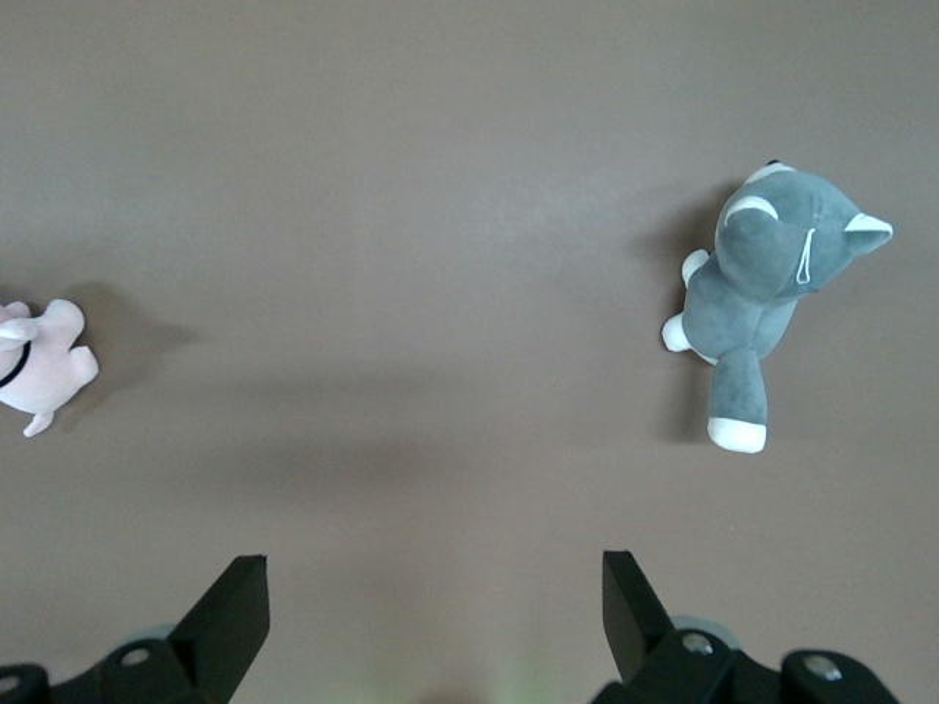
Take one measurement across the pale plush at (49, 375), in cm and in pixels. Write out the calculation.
Real size ≈ 13.2 cm
Endpoints: (49, 302), (49, 423)
Size in the image = 423 - 302 = 121 px
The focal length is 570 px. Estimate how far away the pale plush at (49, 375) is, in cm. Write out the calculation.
Distance from the camera = focal length × real size / size in the image = 570 × 13.2 / 121 = 62.2 cm
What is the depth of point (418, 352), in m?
0.632
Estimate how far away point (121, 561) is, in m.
0.665
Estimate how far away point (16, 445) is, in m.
0.645
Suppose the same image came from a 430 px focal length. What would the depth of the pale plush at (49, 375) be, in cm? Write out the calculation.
Distance from the camera = focal length × real size / size in the image = 430 × 13.2 / 121 = 46.9 cm
